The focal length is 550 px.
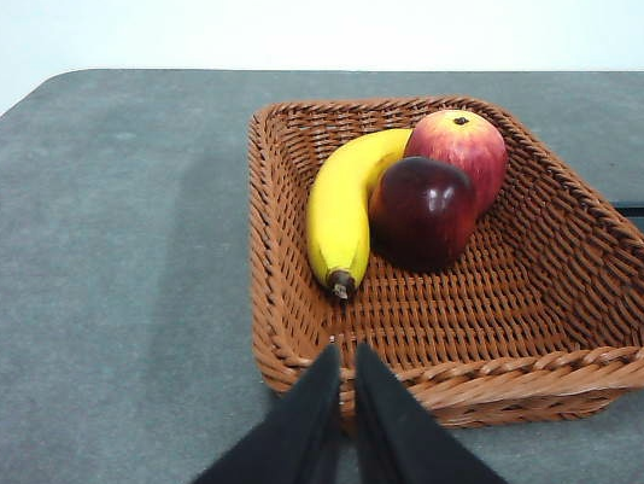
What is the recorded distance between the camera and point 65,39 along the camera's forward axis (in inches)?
26.41

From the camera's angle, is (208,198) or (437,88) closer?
(208,198)

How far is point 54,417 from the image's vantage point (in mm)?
256

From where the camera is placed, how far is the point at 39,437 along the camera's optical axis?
247 millimetres

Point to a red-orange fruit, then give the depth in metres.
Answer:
(466,145), 0.336 metres

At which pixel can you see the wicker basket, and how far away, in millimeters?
[315,325], 271 millimeters

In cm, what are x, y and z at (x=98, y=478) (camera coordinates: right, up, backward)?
(-9.0, -9.6, -23.0)

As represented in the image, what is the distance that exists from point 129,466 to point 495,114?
33.3cm

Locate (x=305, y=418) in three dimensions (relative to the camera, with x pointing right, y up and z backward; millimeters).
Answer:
(-3, -29, -90)

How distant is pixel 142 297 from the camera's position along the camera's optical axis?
0.326 meters

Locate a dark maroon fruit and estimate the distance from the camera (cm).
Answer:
[423, 206], 29.8 cm

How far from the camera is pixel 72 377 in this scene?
0.903 ft

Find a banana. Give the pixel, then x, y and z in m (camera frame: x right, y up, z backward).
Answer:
[345, 211], at (0.013, 0.017, -0.312)

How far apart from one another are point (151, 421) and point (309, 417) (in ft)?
0.613

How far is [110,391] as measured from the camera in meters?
0.268

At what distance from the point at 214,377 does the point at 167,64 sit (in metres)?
0.532

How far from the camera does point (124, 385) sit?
0.888 ft

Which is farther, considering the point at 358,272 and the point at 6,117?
the point at 6,117

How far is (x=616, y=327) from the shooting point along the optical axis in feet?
0.851

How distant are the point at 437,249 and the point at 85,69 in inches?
22.46

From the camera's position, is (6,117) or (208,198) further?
(6,117)
